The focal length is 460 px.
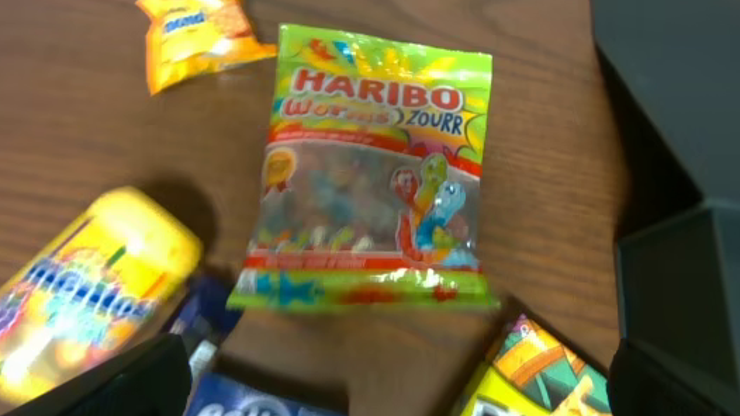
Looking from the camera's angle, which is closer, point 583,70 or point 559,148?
point 559,148

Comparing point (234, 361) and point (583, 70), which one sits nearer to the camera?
point (234, 361)

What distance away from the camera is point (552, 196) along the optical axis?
0.986 ft

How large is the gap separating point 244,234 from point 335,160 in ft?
0.229

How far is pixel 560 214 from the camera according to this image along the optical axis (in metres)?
0.297

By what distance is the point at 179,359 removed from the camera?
96 millimetres

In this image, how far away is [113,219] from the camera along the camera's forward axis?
0.702 ft

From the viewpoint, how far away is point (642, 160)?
31.6 cm

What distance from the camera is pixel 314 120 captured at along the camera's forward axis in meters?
0.277

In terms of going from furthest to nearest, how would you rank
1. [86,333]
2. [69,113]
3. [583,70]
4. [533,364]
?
[583,70], [69,113], [533,364], [86,333]

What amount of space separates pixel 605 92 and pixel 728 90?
10.6 cm

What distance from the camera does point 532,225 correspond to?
29.3 cm

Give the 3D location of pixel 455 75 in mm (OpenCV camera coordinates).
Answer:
(57, -89, 303)

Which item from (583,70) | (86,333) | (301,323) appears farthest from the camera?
(583,70)

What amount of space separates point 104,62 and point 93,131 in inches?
1.97

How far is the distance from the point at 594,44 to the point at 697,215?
0.179 metres

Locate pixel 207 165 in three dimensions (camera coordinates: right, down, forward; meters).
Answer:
(-0.100, -0.027, 0.287)

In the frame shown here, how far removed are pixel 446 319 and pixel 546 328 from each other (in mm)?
62

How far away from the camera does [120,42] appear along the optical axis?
30.8cm

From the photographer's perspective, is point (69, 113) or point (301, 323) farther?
point (69, 113)

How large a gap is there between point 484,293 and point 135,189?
0.213 m

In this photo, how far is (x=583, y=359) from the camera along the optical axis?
0.269m

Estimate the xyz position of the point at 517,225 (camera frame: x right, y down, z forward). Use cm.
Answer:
(9.6, 1.1, 29.2)
